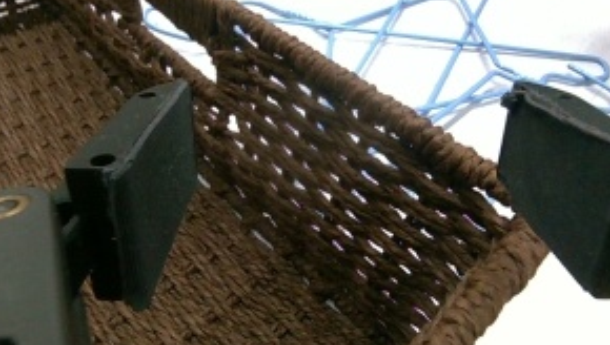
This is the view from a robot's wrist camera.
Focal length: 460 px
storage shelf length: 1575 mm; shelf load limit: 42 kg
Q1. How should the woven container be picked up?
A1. Grip it gently by its thick rim so the weave isn't crushed.

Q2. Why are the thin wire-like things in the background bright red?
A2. They aren't red; they are light blue.

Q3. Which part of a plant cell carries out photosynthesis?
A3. The chloroplast

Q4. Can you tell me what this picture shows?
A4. Two black gripper fingers are positioned over a brown woven basket, with light blue wire-like pieces lying on a white surface behind it.

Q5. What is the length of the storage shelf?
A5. 1575 mm

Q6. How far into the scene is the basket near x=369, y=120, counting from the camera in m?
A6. About 0.151 meters.

